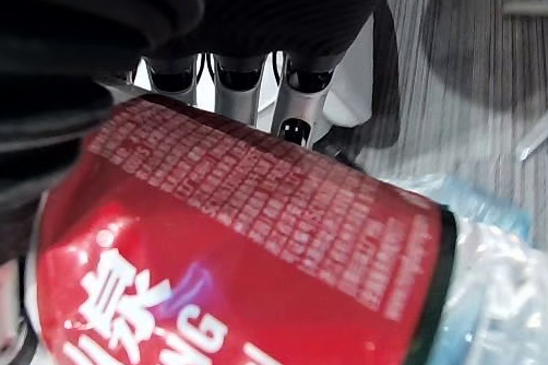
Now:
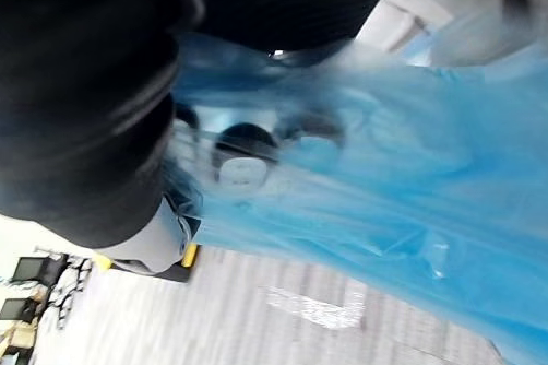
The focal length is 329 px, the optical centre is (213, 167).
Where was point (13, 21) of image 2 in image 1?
on the gripper
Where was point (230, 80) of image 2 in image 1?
moved
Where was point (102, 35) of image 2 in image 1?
on the gripper
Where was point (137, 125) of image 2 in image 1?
on the gripper
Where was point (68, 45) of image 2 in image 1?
on the gripper
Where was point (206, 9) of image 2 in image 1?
on the gripper
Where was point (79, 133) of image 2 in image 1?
on the gripper
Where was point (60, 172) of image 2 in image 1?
on the gripper
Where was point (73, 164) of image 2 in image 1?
on the gripper
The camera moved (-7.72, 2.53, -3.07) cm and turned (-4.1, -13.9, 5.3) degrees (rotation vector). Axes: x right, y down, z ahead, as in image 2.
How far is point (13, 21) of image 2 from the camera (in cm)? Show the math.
Same point in image 1: it moves with the camera, so can't triangulate
Estimated depth ≈ 4.7 cm
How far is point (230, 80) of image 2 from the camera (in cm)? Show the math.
Same point in image 1: it moved, so can't triangulate
Estimated depth ≈ 10.6 cm
